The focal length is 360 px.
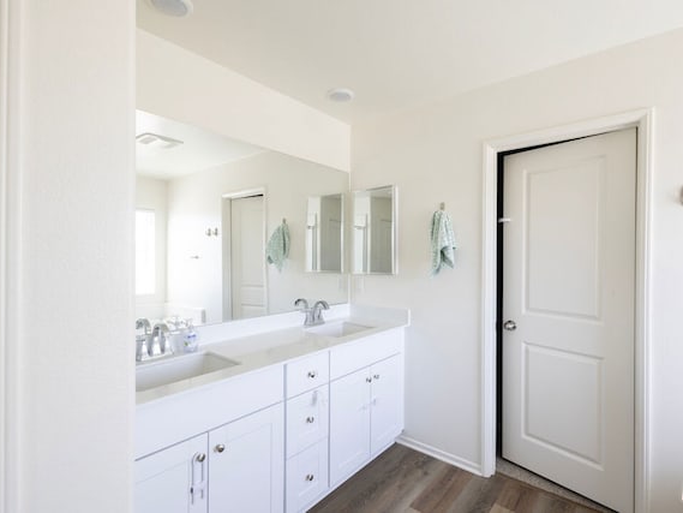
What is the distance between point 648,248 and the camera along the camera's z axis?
1.57m

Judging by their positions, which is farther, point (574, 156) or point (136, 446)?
point (574, 156)

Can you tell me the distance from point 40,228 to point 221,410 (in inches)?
40.3

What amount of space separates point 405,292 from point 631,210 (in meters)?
1.34

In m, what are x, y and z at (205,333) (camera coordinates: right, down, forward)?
(-0.72, 0.41, 1.94)

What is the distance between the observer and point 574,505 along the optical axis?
6.03 feet

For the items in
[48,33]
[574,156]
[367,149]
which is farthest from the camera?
[367,149]

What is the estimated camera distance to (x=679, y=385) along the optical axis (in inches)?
59.6

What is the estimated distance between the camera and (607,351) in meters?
1.78

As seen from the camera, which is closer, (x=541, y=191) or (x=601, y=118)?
(x=601, y=118)

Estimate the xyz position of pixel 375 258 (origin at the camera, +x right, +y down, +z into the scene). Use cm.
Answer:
(25, 2, 258)

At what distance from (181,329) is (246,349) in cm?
34

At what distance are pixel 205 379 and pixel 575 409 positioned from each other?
6.28 ft

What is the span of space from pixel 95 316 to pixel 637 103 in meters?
2.22

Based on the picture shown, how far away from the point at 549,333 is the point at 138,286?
222 cm

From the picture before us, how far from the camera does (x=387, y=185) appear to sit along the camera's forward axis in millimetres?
2527

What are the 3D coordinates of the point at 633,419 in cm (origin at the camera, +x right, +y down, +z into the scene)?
(144, 80, 169)

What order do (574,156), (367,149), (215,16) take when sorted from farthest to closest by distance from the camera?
1. (367,149)
2. (574,156)
3. (215,16)

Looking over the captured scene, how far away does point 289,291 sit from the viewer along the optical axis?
7.80 ft

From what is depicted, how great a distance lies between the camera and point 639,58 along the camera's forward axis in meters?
1.60

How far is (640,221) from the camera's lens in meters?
1.59

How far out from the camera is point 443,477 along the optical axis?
2.09 m
